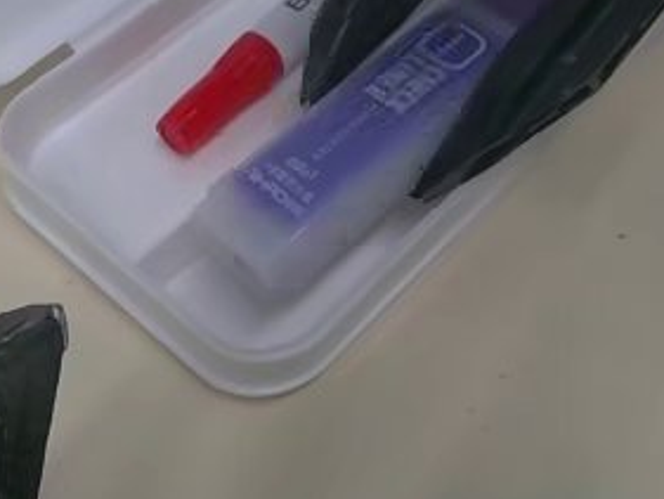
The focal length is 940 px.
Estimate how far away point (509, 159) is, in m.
0.220
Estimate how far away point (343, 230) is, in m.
0.189
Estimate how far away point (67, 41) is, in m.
0.219
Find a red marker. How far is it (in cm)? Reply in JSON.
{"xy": [223, 93], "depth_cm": 21.2}
